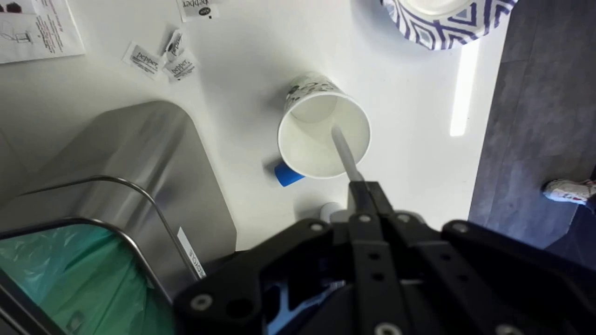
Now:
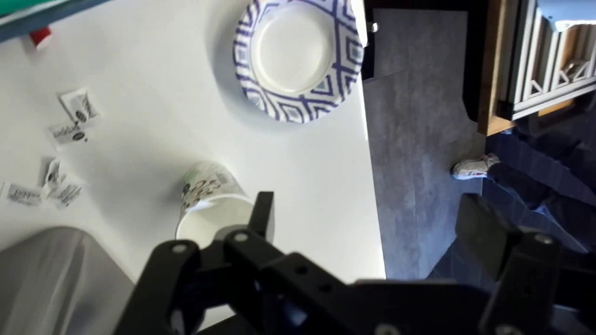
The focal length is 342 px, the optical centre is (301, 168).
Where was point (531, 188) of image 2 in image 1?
out of view
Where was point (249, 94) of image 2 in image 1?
[385, 0]
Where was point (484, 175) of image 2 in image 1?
[582, 201]
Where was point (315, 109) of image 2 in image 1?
[451, 37]
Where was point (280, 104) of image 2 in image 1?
[413, 23]
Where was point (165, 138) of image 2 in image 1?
[283, 35]
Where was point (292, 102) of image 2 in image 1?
[425, 25]
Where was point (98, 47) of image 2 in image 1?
out of view
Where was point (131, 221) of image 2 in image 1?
[229, 115]
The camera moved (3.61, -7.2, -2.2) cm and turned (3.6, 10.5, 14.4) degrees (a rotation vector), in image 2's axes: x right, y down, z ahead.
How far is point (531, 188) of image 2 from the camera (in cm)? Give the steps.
Same point in image 1: out of view, so can't triangulate
Estimated depth: about 165.8 cm
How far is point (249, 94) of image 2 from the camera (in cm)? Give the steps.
Same point in image 1: (385, 0)
Lens distortion: small
Corrected for the turn = (385, 0) rotated by (-3.6, -10.5, -14.4) degrees = (281, 21)
Shift in y = 21 - 94 = -73 px
Pixels from centre = 21 - 168 = -147 px
Depth = (focal length * move down - pixels from centre * move ahead) / shift = (342 * (-7.2) - (-147) * (-2.2)) / (-73) = (-2462.4 - 323.4) / (-73) = -2785.8 / (-73) = 38.2 cm
